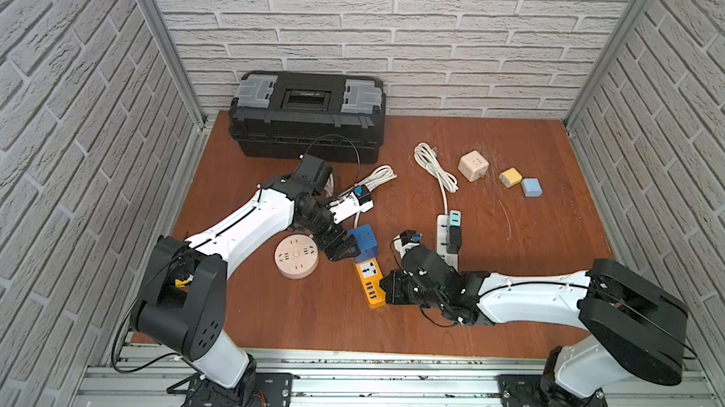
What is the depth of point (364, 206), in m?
0.80
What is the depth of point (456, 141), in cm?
118.8
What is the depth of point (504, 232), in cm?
98.5
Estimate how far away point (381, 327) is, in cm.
84.1
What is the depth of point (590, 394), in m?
0.61
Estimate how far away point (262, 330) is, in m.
0.84
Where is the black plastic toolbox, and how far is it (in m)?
(323, 117), 0.998 m
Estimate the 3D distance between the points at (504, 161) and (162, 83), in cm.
98.7
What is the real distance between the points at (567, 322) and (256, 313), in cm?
62.6
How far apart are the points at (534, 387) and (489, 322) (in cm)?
26.0
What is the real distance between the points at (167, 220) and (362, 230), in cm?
55.6
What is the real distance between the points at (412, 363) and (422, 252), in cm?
29.8
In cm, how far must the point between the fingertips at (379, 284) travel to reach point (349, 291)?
7.8
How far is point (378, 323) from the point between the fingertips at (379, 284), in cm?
8.2
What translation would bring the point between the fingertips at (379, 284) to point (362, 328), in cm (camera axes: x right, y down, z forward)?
-3.9, 8.8, -2.5
